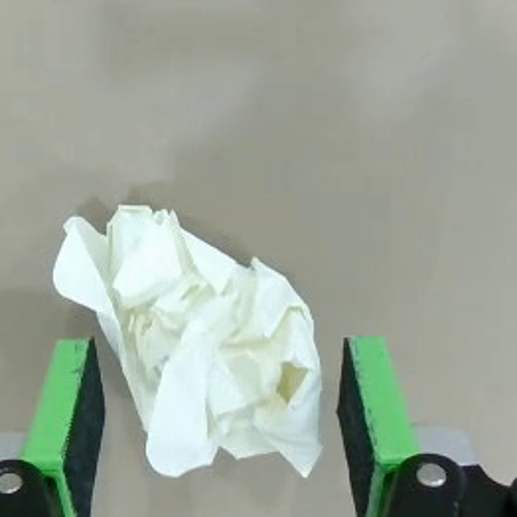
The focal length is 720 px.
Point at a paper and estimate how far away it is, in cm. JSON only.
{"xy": [214, 338], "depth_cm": 14.6}
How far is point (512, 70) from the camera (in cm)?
15.5
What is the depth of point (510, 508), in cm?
9.0
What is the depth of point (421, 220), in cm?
16.2
